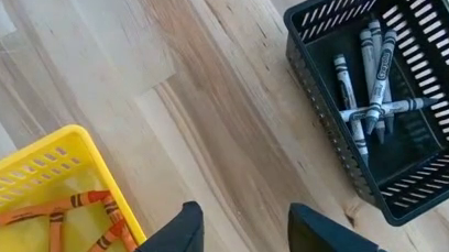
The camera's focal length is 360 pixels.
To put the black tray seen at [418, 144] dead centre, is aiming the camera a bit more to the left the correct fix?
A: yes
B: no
B
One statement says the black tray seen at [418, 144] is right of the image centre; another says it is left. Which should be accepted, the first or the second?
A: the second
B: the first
B
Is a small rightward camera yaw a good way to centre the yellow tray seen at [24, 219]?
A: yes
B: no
B
